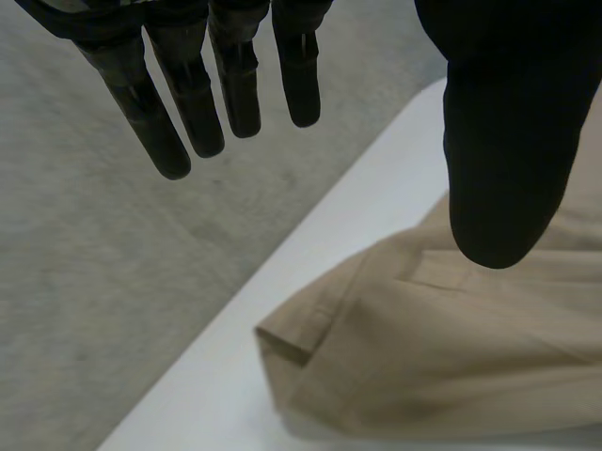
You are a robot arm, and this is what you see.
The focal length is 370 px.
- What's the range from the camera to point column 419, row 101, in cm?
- 80.9 centimetres
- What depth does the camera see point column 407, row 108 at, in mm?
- 829 millimetres
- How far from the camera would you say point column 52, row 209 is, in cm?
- 47.9 centimetres
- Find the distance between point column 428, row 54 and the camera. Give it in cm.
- 92.3 centimetres
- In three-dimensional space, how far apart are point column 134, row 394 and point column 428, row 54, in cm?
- 96.1 centimetres
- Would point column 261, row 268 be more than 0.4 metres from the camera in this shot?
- Yes
